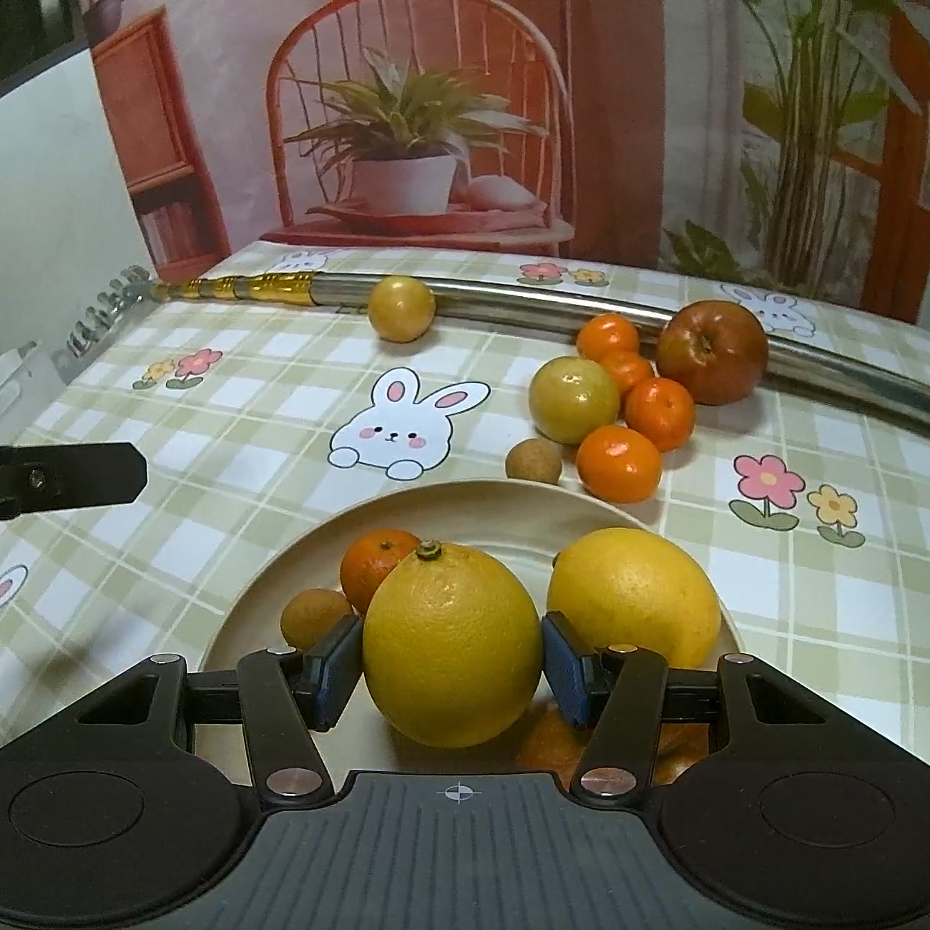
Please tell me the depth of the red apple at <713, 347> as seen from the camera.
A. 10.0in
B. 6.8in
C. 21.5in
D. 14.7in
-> A. 10.0in
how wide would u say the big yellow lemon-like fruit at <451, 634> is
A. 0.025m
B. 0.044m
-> B. 0.044m
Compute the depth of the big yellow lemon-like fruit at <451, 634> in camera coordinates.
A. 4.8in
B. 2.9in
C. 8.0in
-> A. 4.8in
